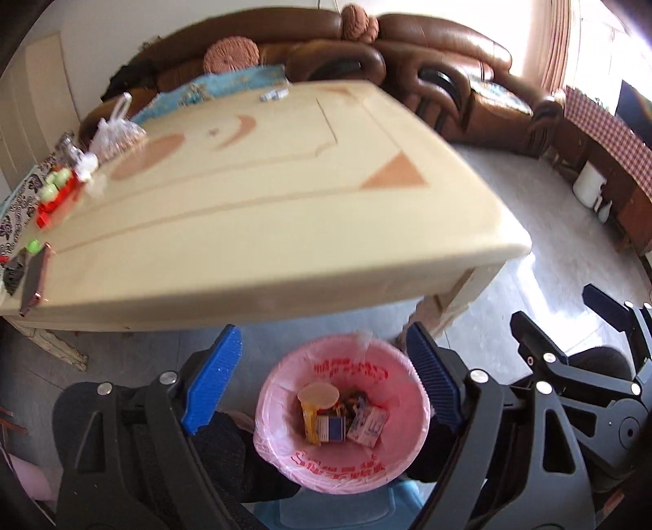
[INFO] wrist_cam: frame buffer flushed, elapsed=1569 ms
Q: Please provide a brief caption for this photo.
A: Robot gripper above a waste bin in a living room
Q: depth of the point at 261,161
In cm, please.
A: 35.8 centimetres
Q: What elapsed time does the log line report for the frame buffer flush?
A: 1569 ms
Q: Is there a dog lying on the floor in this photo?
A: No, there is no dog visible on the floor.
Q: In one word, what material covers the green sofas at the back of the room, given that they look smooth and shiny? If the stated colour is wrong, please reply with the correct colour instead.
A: Brown
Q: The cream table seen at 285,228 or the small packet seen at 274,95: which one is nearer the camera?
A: The cream table
